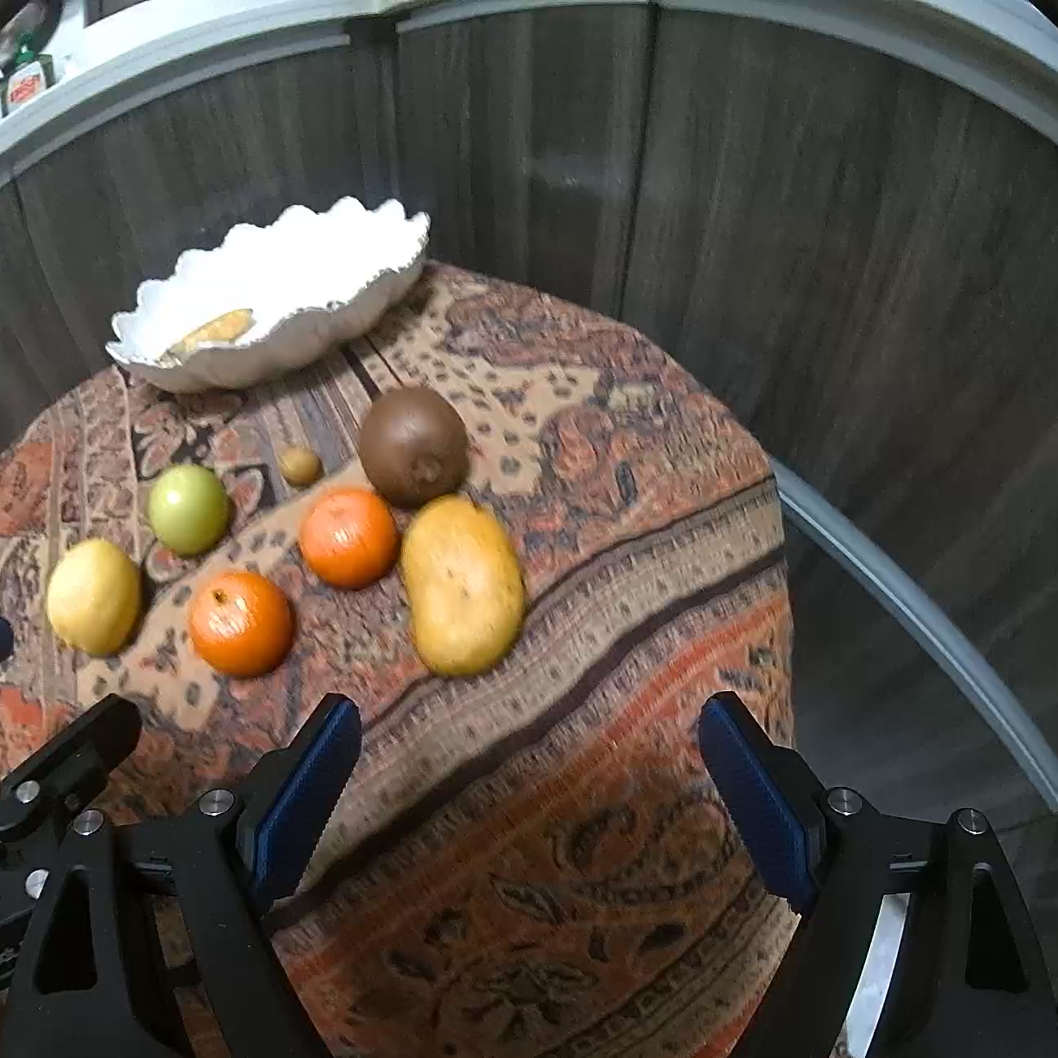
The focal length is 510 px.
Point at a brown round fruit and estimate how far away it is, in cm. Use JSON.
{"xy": [414, 455], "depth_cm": 22.6}
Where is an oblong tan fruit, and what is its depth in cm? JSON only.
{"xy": [462, 598], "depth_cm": 19.1}
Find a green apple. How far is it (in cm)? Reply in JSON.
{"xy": [189, 509], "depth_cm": 21.7}
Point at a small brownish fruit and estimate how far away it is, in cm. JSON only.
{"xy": [299, 465], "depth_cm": 25.5}
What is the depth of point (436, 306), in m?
0.365
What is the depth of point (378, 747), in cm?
18.6
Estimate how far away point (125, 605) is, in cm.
19.6
